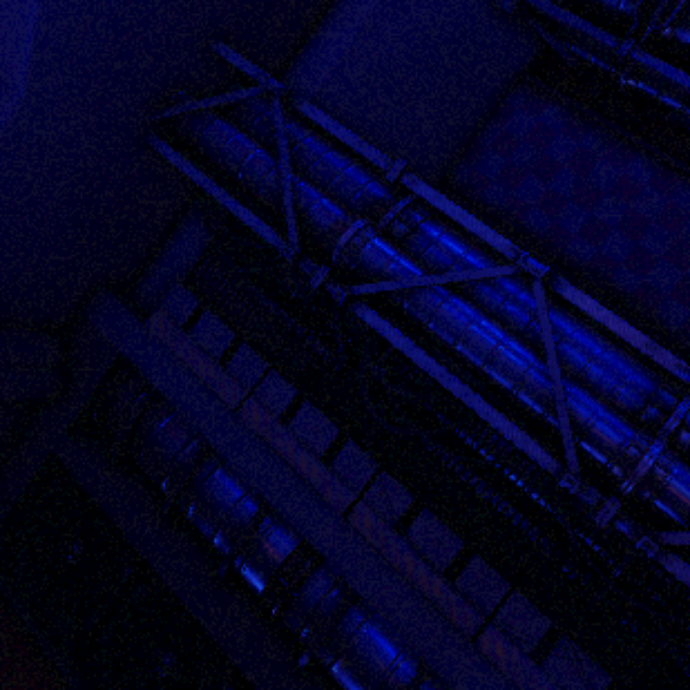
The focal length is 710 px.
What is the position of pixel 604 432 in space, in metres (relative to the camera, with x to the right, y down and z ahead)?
(3.26, 1.04, 8.97)

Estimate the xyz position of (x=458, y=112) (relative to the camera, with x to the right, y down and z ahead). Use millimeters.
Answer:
(2394, -4879, 14276)

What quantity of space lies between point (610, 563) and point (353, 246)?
20.7 feet

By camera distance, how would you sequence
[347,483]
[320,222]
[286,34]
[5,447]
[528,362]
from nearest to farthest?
[528,362], [320,222], [347,483], [286,34], [5,447]

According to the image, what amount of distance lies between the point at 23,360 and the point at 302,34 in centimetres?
786

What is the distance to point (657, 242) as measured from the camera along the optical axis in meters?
13.2

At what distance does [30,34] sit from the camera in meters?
9.37

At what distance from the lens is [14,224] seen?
11317 millimetres

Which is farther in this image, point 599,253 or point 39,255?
point 599,253

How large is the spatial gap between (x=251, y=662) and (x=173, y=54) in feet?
32.1

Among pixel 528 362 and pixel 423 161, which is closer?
pixel 528 362

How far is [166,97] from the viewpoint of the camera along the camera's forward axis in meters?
11.8

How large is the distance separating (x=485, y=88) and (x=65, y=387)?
33.4 feet

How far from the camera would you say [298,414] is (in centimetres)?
1219

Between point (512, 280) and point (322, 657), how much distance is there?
6.73 m

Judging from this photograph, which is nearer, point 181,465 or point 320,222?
point 320,222

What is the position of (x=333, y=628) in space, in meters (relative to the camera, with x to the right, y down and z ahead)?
(-0.13, 4.37, 11.94)

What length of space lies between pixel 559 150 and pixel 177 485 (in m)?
9.69

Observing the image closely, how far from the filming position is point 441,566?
36.5ft

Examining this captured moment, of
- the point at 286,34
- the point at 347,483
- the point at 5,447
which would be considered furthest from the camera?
the point at 5,447

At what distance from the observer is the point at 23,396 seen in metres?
13.1

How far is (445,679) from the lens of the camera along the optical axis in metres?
10.9

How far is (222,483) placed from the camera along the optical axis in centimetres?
1296
